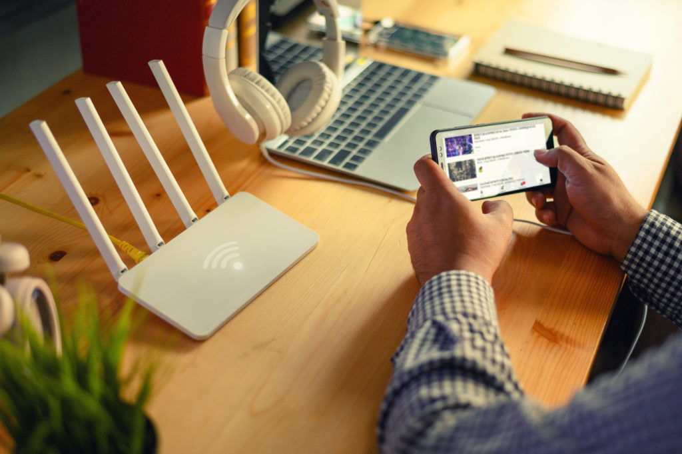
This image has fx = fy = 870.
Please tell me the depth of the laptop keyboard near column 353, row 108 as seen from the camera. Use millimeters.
1071 mm
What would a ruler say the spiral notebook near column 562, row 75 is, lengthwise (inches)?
9.0 in
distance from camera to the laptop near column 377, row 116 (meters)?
1.061 m
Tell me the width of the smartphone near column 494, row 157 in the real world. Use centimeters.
7.5 cm
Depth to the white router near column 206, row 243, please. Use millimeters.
859 mm
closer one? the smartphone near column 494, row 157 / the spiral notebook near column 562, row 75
the smartphone
